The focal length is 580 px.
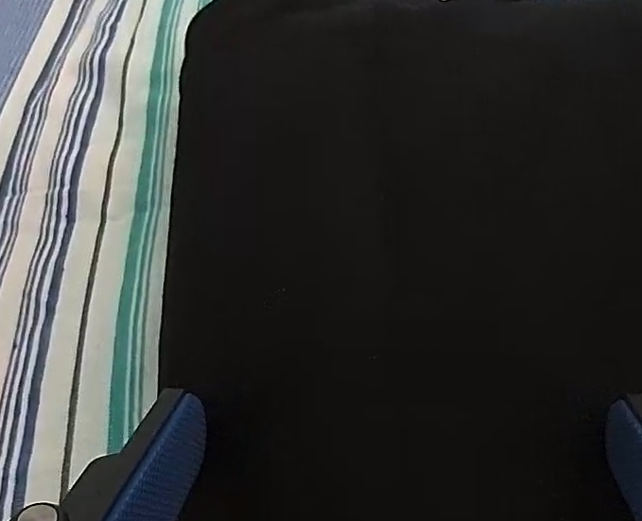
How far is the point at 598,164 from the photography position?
0.151m

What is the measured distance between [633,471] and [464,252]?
72 millimetres

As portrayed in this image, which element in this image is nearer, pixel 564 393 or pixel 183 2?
pixel 564 393

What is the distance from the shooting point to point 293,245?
157mm

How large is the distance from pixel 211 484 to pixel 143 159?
0.137m

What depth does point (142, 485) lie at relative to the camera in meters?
0.088

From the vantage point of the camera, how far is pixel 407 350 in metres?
0.137

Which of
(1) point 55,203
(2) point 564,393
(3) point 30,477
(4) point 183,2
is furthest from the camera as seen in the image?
(4) point 183,2

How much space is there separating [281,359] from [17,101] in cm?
22.0

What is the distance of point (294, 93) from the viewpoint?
7.25 inches

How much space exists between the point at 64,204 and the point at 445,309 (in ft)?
0.507

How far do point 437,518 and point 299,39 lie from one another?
16.1cm

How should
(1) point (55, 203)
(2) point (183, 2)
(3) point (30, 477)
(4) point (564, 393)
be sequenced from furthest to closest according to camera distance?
(2) point (183, 2), (1) point (55, 203), (3) point (30, 477), (4) point (564, 393)

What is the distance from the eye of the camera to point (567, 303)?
0.135 m

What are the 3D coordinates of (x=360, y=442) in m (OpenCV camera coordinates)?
(0.008, 0.042, 0.128)

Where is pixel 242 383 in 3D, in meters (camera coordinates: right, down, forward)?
(-0.020, 0.030, 0.141)

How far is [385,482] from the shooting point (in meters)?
0.123

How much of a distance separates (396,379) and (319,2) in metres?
0.150

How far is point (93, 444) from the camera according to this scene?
17.1 centimetres

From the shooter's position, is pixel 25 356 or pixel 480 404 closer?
pixel 480 404

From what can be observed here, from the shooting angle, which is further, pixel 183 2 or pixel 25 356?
pixel 183 2

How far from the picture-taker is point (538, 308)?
0.136 meters

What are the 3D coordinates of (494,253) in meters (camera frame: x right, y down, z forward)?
(0.045, -0.002, 0.145)
